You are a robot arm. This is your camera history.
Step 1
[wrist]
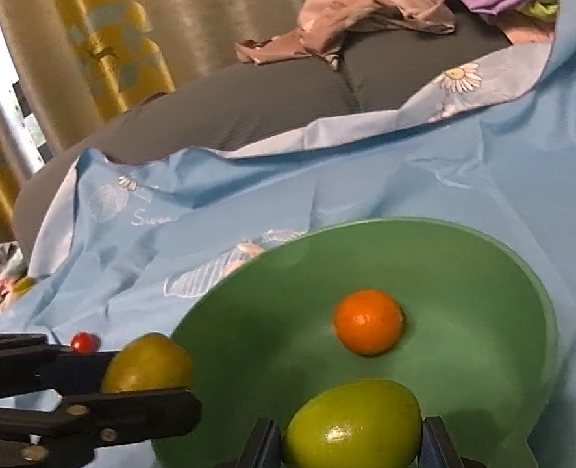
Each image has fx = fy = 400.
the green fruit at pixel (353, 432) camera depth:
9.6 cm
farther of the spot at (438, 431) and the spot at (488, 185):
the spot at (488, 185)
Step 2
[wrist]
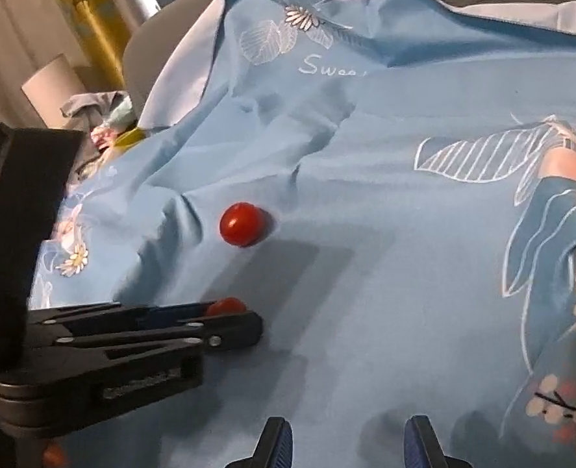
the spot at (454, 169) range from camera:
22.9 cm
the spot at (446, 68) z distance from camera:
40.7 cm
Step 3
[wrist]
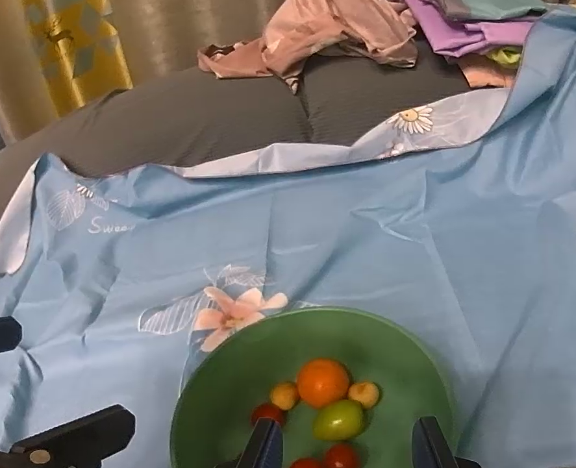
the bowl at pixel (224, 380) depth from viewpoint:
31.7 cm
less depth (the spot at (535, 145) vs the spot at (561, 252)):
the spot at (561, 252)
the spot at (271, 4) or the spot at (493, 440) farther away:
the spot at (271, 4)
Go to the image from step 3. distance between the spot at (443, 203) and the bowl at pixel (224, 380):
38.2 cm
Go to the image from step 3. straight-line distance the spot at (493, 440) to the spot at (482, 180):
39.9 cm
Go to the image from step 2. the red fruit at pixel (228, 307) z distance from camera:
21.5 cm
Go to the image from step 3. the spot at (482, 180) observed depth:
54.7 cm
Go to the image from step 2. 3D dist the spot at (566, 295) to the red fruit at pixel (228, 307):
16.8 cm
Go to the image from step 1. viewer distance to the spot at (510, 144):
45.1 cm
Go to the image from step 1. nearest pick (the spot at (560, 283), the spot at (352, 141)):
the spot at (560, 283)
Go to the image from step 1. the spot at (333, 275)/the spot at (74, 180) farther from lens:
the spot at (74, 180)
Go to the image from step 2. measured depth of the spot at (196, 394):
20.6 cm
